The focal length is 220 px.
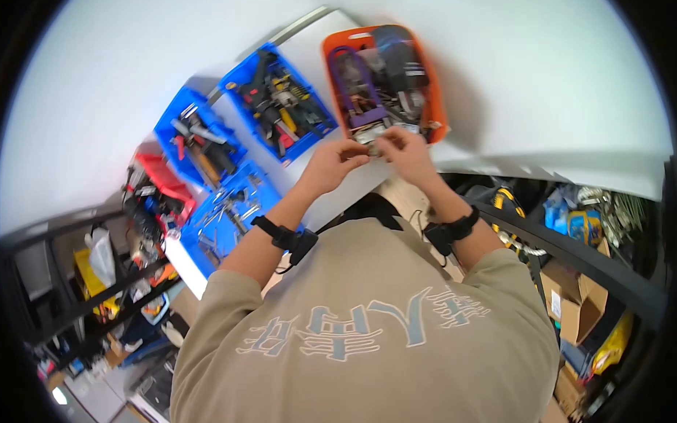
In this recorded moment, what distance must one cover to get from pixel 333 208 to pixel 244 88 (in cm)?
45.7

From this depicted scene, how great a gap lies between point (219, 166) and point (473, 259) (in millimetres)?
722

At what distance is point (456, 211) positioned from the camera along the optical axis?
1.198 feet

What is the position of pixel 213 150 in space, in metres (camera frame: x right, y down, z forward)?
(-0.413, -0.201, 0.640)

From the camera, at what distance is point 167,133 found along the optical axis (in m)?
0.575

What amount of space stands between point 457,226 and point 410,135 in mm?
182

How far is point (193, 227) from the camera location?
70.3 centimetres

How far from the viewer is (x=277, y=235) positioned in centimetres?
36.1

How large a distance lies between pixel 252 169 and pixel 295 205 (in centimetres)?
37.5

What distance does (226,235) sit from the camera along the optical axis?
71.9 cm

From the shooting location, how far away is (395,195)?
1452mm

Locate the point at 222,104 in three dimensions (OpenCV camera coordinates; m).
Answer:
(-0.388, -0.360, 0.617)

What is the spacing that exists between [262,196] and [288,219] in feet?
1.193

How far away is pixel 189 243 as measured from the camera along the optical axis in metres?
0.693

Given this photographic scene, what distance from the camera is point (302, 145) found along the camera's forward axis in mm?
603

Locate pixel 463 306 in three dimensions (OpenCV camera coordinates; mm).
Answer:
(143, 109, 210)

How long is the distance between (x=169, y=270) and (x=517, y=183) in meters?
1.669

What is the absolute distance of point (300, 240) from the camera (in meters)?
0.399
